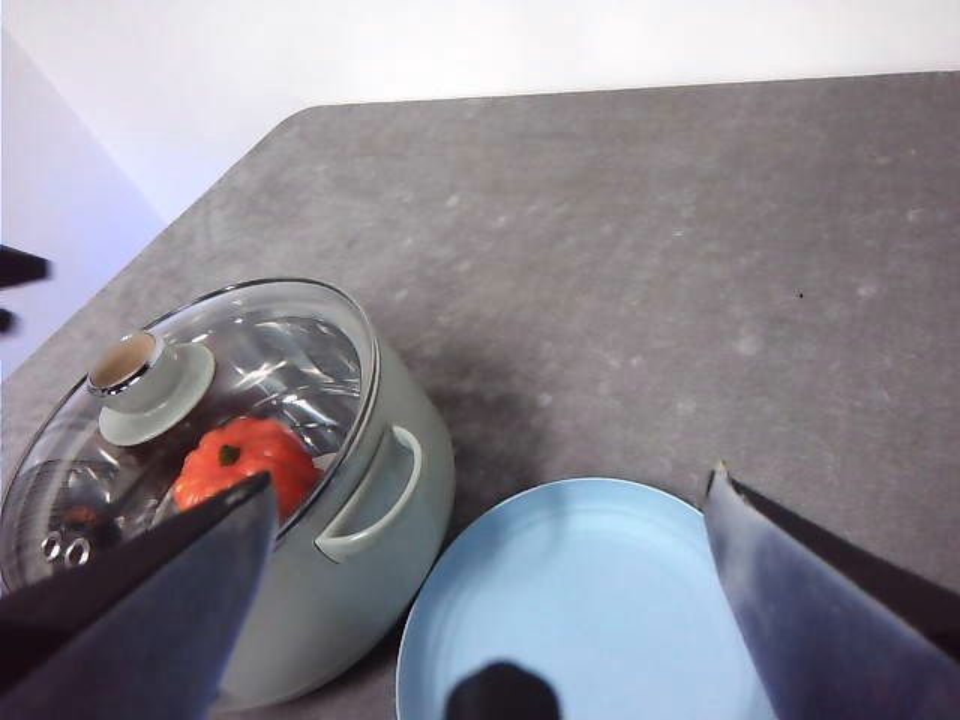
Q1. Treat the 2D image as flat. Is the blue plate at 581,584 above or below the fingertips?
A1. Below.

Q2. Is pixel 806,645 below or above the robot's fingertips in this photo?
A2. Below.

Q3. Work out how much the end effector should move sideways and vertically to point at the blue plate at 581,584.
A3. Right: 5.2 centimetres and down: 19.3 centimetres.

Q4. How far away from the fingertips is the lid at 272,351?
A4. 38.1 centimetres.

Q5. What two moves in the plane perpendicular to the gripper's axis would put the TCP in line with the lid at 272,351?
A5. Left: 15.5 centimetres and down: 9.7 centimetres.

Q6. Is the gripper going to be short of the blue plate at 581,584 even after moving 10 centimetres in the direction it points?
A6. Yes.

